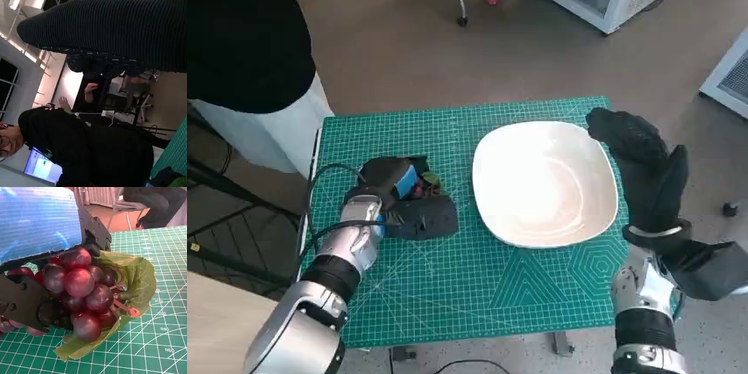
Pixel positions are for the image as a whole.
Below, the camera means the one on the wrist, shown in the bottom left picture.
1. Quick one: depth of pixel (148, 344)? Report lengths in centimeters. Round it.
Approx. 12 cm
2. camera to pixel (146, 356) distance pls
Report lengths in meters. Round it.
Approx. 0.12 m
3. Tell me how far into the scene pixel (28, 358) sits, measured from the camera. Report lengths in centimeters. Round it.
Approx. 12 cm
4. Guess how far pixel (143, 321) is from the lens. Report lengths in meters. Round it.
Approx. 0.14 m
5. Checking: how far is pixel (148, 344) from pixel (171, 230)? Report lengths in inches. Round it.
Approx. 9 in
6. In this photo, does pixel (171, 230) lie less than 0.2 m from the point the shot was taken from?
No
